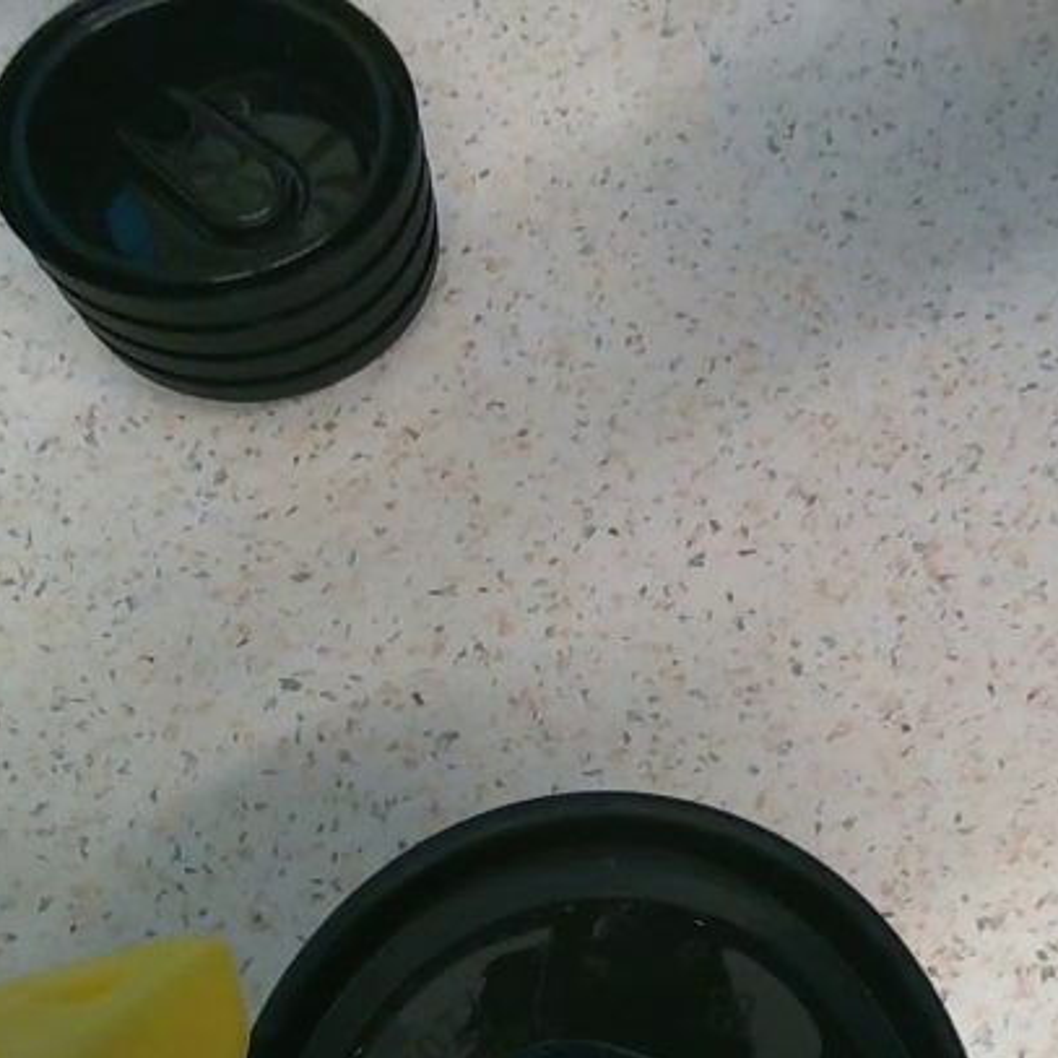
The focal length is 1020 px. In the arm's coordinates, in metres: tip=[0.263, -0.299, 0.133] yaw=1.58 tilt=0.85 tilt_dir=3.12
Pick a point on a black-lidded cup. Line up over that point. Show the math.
Black-lidded cup: at (604, 1020)
Where the gripper would land: (658, 1001)
Error right in the picture ≈ -0.006 m
Error up in the picture ≈ -0.002 m
Picture right, in the arm's axes = (cos(yaw), sin(yaw)) = (cos(1.58), sin(1.58)) = (-0.009, 1.000)
Picture up, in the arm's axes = (-sin(yaw), cos(yaw)) = (-1.000, -0.009)
Move = error right · picture right + error up · picture up = -0.006 · (-0.009, 1.000) + (-0.002) · (-1.000, -0.009) = (0.002, -0.006) m
New position = tip + move = (0.263, -0.299) + (0.002, -0.006) = (0.265, -0.305) m
Length of the move = √(0.002² + (-0.006)²) = 0.006 m
Already lined up (within 0.02 m)? 0.006 < 0.02, so yes
